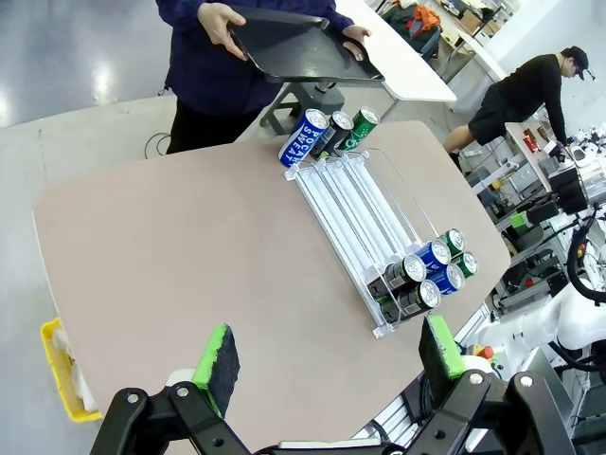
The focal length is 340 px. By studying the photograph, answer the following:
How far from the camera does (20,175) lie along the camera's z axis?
1.19m

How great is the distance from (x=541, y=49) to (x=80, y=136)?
4033mm

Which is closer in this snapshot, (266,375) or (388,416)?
(266,375)

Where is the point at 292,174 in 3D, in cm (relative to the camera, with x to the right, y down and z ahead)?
(-2.2, -11.6, 69.8)

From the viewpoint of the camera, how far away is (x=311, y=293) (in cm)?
60.9

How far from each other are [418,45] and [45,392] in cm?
376.6

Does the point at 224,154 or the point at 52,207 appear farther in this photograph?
the point at 224,154

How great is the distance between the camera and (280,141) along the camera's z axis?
2.436ft

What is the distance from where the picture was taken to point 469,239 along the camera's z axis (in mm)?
938

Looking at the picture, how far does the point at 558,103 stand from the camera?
1624 mm

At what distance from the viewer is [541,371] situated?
0.99m

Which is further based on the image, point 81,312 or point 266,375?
point 266,375

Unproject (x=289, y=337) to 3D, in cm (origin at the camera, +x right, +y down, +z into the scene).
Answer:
(-2.2, 17.6, 54.9)

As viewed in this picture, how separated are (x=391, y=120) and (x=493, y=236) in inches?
83.87

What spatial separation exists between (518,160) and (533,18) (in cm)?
195.0

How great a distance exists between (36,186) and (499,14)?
13.898ft

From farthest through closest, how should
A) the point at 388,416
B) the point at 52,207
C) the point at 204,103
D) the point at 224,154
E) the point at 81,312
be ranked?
1. the point at 204,103
2. the point at 388,416
3. the point at 224,154
4. the point at 52,207
5. the point at 81,312

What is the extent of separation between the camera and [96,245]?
0.47m

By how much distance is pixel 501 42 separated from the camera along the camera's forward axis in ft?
9.00

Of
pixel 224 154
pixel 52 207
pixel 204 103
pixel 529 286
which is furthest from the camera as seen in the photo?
pixel 529 286

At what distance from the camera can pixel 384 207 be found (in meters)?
0.80

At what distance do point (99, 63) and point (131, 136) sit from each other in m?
0.68

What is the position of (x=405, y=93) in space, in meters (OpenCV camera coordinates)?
(0.398, -0.534, 1.217)
